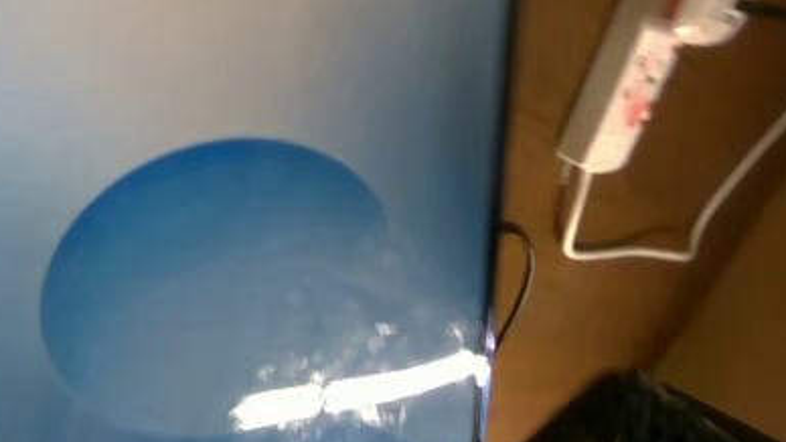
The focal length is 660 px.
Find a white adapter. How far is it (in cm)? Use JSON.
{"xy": [677, 11], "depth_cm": 39.1}
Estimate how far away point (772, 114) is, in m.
0.647
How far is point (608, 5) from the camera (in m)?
0.429
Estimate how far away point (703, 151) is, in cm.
60.1
